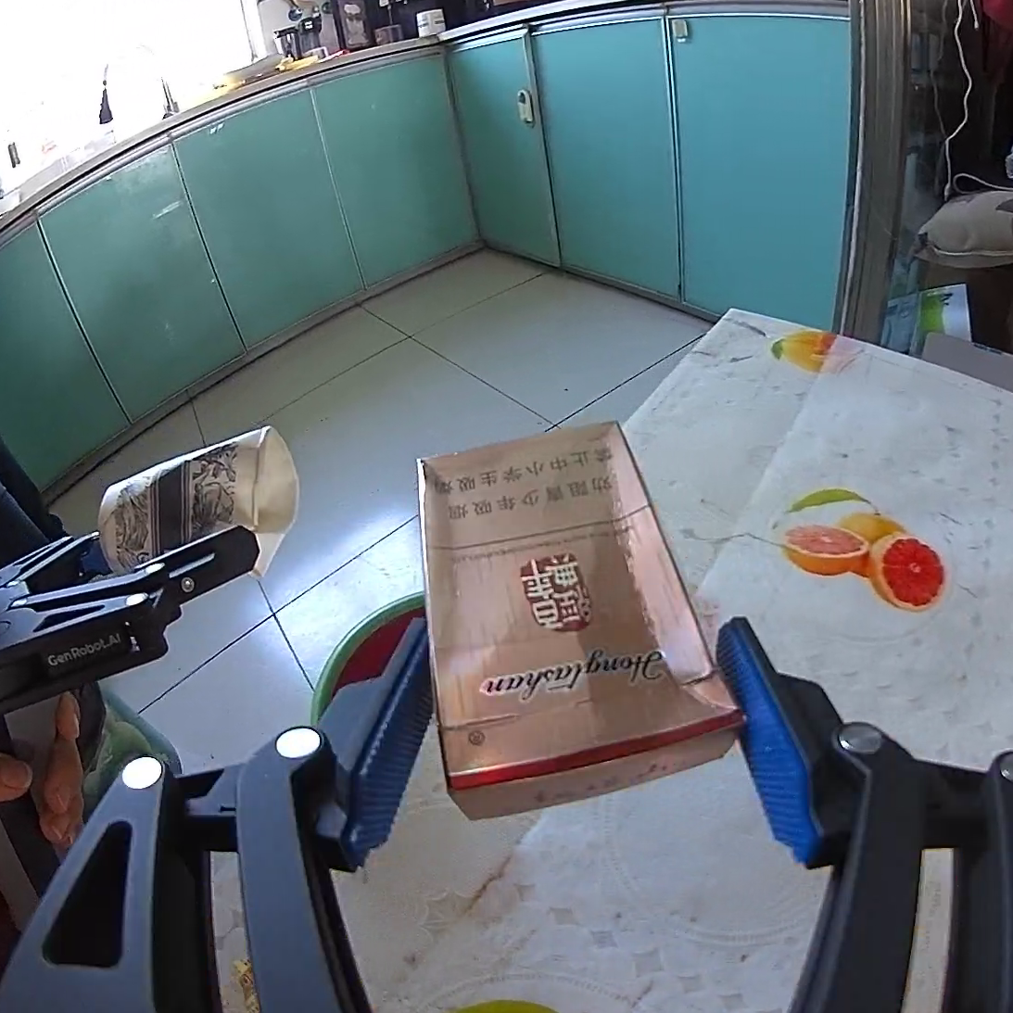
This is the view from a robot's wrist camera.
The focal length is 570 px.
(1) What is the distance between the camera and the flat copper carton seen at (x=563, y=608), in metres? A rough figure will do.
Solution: 0.11 m.
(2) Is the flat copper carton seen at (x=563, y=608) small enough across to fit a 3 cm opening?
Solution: No.
